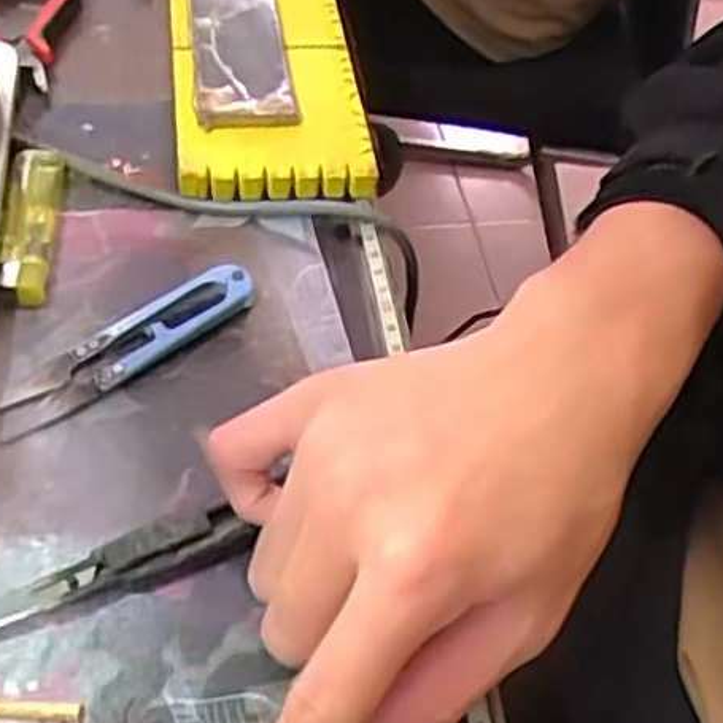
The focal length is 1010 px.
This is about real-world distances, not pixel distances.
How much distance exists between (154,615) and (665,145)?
0.736 feet

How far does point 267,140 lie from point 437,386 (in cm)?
17.9

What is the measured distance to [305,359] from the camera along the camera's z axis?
0.360 m

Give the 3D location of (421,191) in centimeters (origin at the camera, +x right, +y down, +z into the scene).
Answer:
(8.3, -23.4, 138.0)

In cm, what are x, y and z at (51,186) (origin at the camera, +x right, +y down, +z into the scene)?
(-12.3, -6.9, 39.8)

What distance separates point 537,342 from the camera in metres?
0.283

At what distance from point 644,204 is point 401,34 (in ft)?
1.737

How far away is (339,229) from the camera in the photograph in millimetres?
409

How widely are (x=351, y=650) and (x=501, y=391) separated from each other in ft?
0.262

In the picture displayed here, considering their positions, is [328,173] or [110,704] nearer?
[110,704]

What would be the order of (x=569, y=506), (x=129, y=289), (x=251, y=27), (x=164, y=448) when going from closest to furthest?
(x=569, y=506)
(x=164, y=448)
(x=129, y=289)
(x=251, y=27)

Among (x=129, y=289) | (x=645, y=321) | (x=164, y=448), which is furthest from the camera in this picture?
(x=129, y=289)

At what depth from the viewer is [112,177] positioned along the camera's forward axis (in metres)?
0.407

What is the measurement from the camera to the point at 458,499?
247mm

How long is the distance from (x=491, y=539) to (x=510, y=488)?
0.051ft

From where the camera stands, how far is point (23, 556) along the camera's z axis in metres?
0.298

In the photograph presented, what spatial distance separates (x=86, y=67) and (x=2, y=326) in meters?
0.161

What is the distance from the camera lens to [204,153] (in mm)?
404

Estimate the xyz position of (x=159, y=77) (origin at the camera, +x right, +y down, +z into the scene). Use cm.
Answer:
(-9.1, -12.9, 45.4)

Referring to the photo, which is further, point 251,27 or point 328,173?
point 251,27

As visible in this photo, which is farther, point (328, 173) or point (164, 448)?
point (328, 173)

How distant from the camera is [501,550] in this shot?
245 millimetres

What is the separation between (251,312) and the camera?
0.370 m
